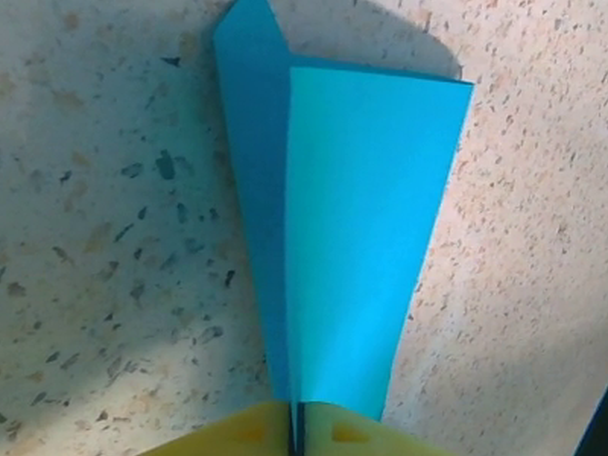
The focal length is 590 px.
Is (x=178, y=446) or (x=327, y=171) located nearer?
(x=178, y=446)

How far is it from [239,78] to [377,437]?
0.05m

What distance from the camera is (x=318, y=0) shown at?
101 mm

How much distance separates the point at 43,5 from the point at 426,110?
83 millimetres

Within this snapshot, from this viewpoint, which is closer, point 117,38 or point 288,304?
point 117,38

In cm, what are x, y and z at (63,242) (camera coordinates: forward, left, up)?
(8.3, 3.4, -0.2)

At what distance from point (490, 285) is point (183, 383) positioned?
139 mm

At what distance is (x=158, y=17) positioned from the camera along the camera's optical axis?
0.08 metres

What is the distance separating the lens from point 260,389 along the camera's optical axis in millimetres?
136

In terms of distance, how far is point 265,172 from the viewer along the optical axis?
0.09 metres

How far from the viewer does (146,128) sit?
86 millimetres

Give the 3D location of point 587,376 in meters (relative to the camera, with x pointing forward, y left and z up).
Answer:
(0.465, -0.220, -0.115)

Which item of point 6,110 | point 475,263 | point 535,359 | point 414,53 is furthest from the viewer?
point 535,359

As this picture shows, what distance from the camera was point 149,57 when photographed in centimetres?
8.2

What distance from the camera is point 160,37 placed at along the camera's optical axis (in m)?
0.08

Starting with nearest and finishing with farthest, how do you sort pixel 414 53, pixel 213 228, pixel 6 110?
pixel 6 110 < pixel 213 228 < pixel 414 53

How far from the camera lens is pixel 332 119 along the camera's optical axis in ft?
0.34

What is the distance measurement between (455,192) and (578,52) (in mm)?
73

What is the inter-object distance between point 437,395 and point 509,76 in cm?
12.1

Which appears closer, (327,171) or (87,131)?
(87,131)

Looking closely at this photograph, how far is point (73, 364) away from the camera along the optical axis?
0.09 meters

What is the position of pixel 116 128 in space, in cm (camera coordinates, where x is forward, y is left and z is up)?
(8.2, 2.6, 1.4)

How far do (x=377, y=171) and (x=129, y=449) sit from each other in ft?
0.24
